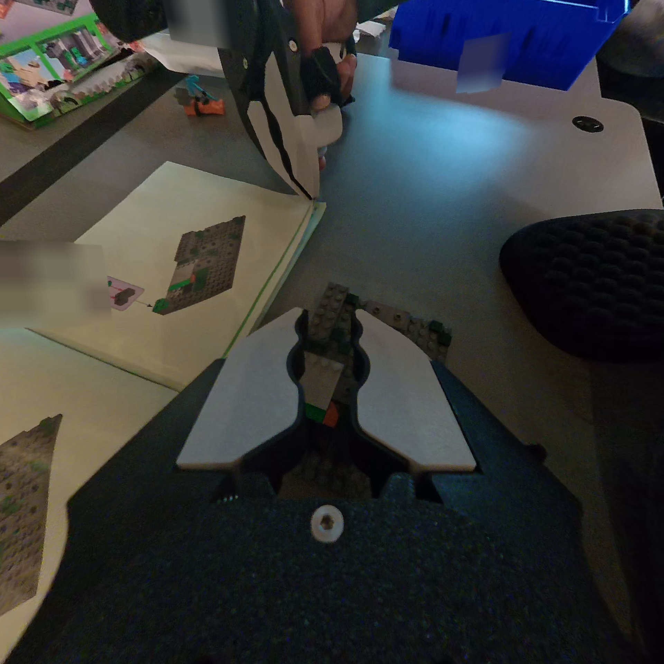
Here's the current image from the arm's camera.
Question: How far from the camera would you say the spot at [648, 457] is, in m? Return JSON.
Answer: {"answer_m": 0.170}

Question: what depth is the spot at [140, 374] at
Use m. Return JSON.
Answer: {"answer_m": 0.183}

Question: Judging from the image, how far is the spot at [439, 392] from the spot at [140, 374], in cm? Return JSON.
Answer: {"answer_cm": 18.7}

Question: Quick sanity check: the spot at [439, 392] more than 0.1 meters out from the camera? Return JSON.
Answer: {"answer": false}

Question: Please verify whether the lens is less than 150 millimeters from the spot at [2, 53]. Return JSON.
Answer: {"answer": false}

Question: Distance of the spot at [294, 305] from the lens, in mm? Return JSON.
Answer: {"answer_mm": 215}

